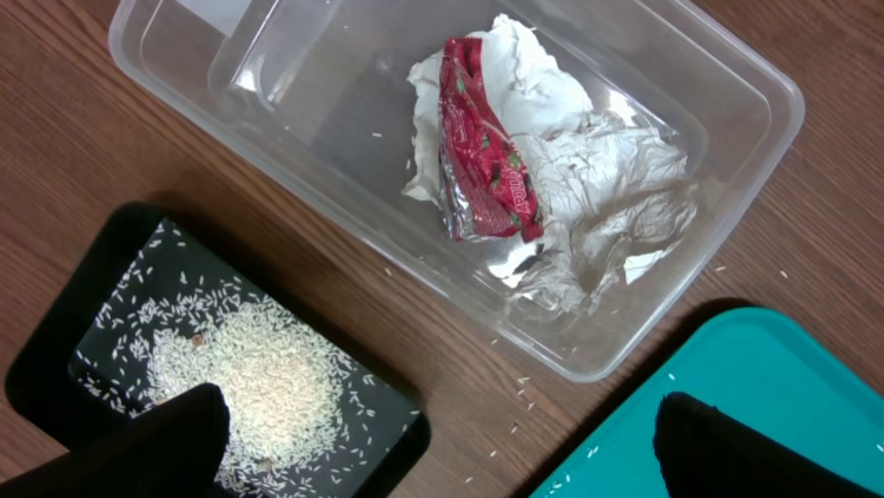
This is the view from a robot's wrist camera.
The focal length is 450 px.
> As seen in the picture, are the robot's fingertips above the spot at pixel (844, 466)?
yes
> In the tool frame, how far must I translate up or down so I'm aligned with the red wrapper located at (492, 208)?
0.028 meters down
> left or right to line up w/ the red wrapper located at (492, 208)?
right
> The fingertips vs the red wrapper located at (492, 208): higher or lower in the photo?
lower
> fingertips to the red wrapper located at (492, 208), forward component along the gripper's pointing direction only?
about 0.192 meters
